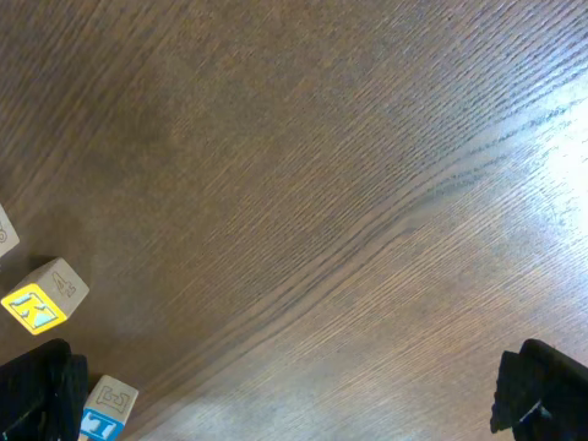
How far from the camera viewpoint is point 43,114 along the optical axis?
20.9cm

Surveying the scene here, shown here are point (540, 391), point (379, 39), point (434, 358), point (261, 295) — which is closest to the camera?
point (540, 391)

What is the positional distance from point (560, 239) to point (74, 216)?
294mm

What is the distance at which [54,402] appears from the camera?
78mm

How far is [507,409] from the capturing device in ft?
0.307

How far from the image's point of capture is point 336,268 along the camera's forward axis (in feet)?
0.829

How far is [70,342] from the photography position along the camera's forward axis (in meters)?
0.280

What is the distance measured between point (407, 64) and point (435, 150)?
0.159 feet

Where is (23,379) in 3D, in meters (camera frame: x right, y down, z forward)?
(-0.049, 0.029, 0.069)

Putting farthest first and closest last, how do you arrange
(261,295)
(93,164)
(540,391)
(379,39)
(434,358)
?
(434,358), (261,295), (93,164), (379,39), (540,391)

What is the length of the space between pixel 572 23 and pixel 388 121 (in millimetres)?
93

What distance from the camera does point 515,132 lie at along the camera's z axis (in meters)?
0.216

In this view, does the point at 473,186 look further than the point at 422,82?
Yes

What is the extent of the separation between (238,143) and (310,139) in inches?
1.56

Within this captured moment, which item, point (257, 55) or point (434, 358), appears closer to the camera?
point (257, 55)

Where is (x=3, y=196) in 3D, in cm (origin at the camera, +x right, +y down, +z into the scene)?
(-17.7, -1.5, 23.0)

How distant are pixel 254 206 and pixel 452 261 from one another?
0.416 feet

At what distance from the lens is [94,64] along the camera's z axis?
199 millimetres

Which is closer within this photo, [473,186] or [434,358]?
[473,186]

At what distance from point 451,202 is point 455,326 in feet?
0.302

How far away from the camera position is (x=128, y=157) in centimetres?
22.0

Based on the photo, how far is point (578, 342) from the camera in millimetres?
279

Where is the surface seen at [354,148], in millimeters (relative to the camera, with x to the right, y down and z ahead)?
(33, -39, 219)
